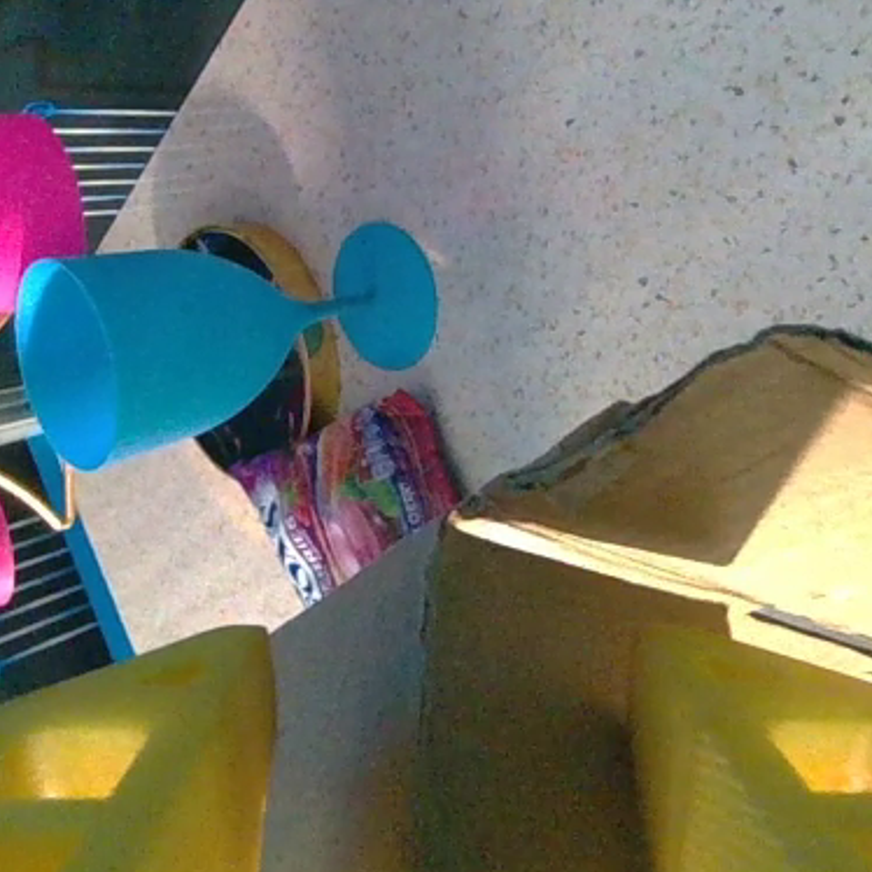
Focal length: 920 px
- Going by the photo, to move the box at 810,500 to where the blue goblet is, would you go right or left? Return JSON.
- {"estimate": "left"}
- Tell me whether the box at 810,500 has to head closer to the camera or farther from the camera to reach the blue goblet. Return JSON.
- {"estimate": "farther"}
